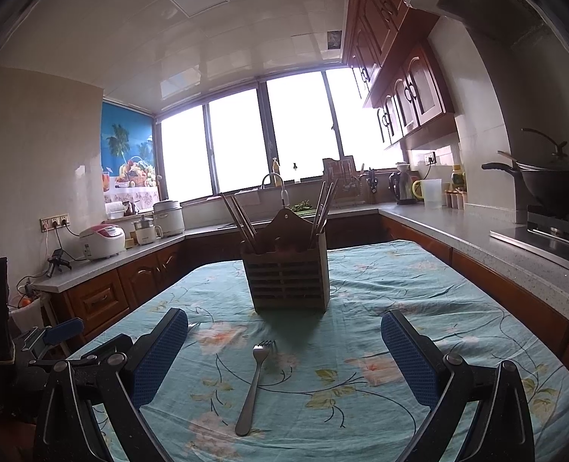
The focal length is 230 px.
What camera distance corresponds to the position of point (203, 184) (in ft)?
7.692

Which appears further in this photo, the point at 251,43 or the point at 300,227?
the point at 251,43

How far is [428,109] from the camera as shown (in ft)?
2.951

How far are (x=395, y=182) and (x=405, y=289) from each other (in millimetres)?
1243

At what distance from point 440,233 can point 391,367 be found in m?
0.507

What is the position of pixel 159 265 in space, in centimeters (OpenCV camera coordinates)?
(-81.2, 21.7, 133.9)

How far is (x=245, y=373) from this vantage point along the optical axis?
0.824 feet

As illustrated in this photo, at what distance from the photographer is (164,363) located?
0.076 metres

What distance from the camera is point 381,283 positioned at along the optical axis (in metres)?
0.449

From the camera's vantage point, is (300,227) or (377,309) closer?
(377,309)

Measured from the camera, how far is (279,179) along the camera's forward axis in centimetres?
201.1

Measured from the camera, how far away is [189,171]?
2.347 meters

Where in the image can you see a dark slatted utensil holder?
[288,281]

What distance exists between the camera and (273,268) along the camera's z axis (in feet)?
1.321

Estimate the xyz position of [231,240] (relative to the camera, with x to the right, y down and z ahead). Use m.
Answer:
(-0.372, 0.062, 1.596)

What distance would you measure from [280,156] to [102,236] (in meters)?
1.683

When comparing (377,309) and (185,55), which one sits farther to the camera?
(185,55)

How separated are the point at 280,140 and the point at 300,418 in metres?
2.241
